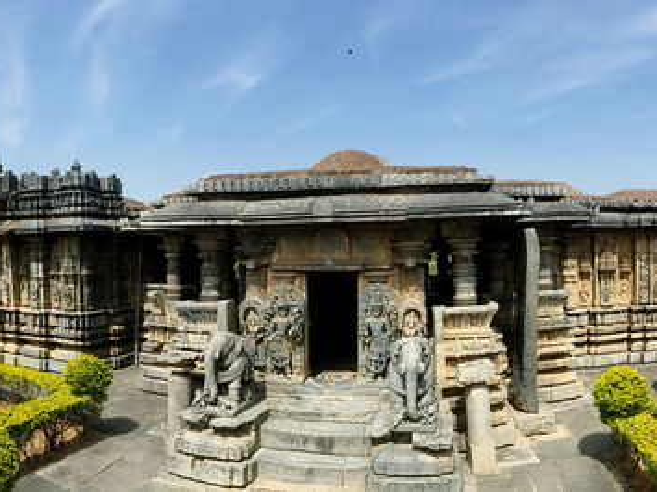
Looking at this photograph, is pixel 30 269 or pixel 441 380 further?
pixel 30 269

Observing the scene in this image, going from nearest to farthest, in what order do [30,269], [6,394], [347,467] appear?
[347,467], [6,394], [30,269]

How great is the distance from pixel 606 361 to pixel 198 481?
11.5 metres

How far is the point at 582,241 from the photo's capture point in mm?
13708

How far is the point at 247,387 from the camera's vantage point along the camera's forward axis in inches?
275

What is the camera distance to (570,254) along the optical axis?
13.7 meters

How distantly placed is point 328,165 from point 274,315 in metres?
3.68

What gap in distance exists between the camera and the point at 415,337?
667 cm

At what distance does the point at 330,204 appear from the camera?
7.08 m

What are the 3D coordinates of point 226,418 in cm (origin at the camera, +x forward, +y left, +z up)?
(636, 132, -221)

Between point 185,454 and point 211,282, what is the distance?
2.60 m

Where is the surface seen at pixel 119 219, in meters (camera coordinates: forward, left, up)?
(12.57, 5.44, 0.70)

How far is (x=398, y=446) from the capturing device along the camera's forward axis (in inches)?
244

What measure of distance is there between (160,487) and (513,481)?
4.42m

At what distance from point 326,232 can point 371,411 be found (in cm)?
258

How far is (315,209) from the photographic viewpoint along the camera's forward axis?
7.03 m

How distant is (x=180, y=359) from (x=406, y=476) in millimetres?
3414

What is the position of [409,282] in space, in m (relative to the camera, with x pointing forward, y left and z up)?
(7.46, -1.13, -0.52)

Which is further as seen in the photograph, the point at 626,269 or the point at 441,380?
the point at 626,269

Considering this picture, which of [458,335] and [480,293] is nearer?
[458,335]

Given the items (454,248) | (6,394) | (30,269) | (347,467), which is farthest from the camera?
(30,269)

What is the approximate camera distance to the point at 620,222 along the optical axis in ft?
44.2

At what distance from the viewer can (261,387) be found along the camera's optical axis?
7518 millimetres
